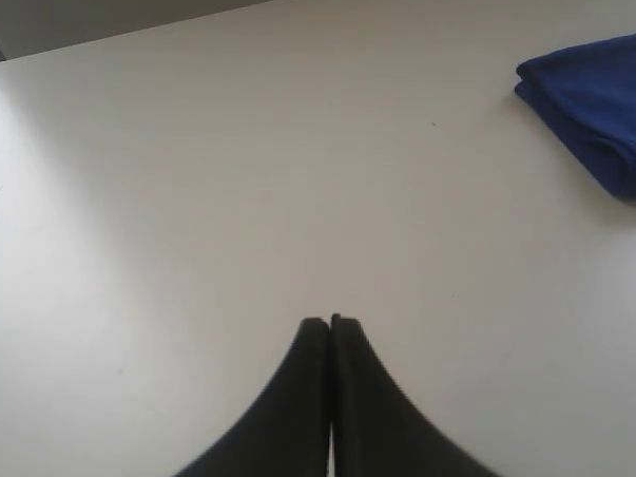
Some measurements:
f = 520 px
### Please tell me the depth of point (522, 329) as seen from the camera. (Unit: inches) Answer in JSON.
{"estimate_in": 10.3}

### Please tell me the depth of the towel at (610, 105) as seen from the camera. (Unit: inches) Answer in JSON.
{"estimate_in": 14.0}

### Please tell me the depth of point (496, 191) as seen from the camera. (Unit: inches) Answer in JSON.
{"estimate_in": 13.4}

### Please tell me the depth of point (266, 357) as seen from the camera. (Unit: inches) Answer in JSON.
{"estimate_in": 10.8}

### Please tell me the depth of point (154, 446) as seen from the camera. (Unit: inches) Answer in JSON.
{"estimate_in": 9.8}

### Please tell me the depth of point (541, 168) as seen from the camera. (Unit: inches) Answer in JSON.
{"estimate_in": 13.8}

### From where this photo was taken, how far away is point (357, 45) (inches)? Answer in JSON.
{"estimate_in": 21.3}

